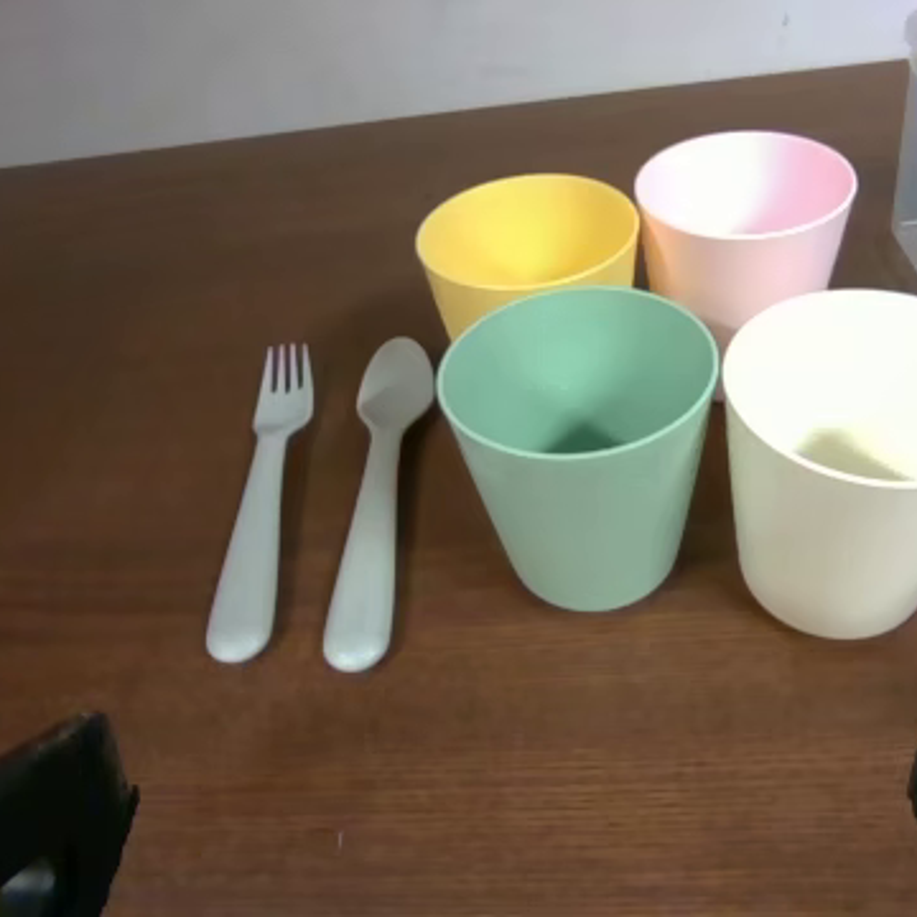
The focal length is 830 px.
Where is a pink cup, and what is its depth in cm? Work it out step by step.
Pixel: (745, 192)
Edge pixels: (648, 276), (842, 158)
Span in the image = √((842 − 648)² + (276 − 158)²) = 227 px
Real span ≈ 8.0 cm
Distance from the camera = focal length × real span ÷ span in the image = 830 × 8.0 ÷ 227 = 29.3 cm
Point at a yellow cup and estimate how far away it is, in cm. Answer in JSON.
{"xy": [531, 233], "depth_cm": 31.9}
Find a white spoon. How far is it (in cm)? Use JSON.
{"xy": [401, 385], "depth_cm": 35.7}
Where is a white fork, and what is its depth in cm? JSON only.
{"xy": [240, 610], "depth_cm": 28.5}
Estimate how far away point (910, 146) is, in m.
0.36
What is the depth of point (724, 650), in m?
0.26
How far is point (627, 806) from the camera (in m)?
0.23
